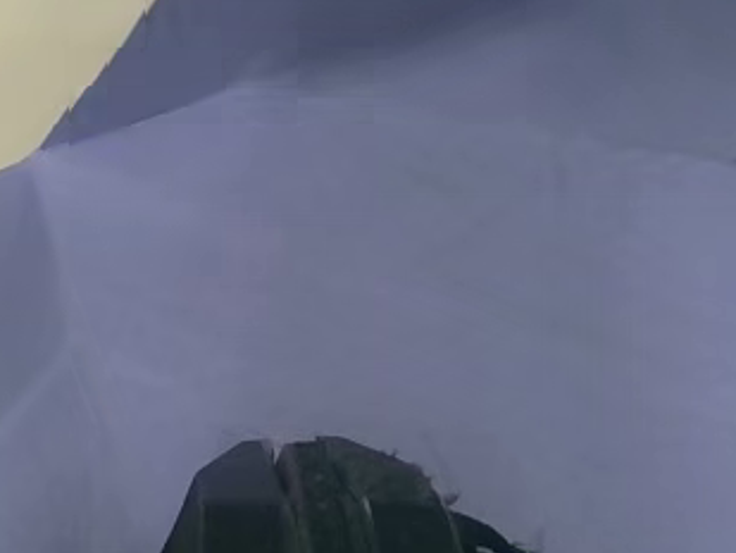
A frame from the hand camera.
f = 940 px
From this vantage point, how far off is point (79, 163)?
=> 125 mm
Could you work out the distance between point (55, 477) and point (556, 141)?
=> 76 mm
What's the distance between point (672, 549) and point (484, 237)?
=> 44 mm
How far does the camera sit from point (556, 141)?
=> 129 mm
dist point (79, 163) to point (48, 215)?
=> 10 mm
How far does point (48, 215) lie from the point of view of this shot?
=> 119 mm
What's the difference between how far point (484, 237) is and how far point (672, 549) is from the camera?
=> 25 mm
